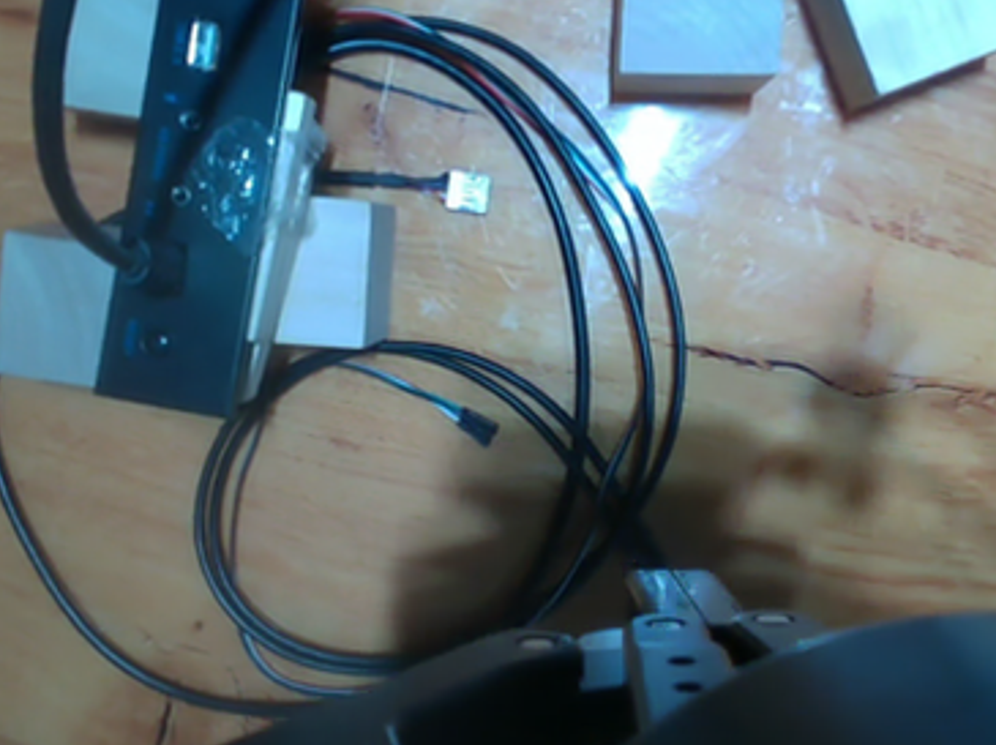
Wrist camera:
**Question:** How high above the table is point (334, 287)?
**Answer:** 5 cm.

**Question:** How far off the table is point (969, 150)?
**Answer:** 0 cm.

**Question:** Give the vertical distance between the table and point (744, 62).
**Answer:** 5 cm.

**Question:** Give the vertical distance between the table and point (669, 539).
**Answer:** 0 cm.

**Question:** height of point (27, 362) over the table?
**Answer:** 5 cm.

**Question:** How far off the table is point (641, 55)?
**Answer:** 5 cm.

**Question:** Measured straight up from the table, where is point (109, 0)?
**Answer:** 5 cm.

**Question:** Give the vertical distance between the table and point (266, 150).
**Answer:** 8 cm.

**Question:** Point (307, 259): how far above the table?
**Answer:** 5 cm.

